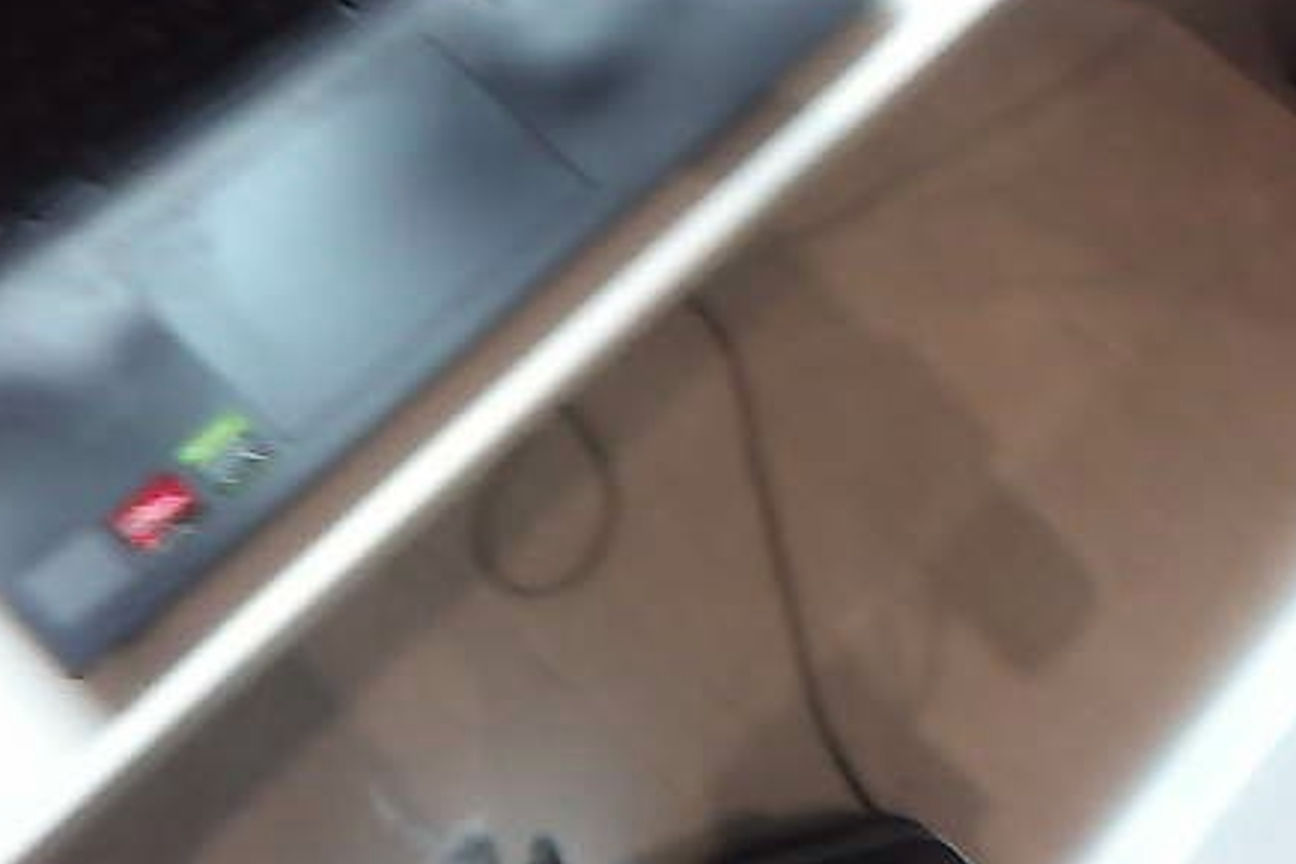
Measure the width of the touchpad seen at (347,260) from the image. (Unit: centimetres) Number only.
12
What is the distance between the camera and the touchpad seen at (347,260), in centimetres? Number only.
39
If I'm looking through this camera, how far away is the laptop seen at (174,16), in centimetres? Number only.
41
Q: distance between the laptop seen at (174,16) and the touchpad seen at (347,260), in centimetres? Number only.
10
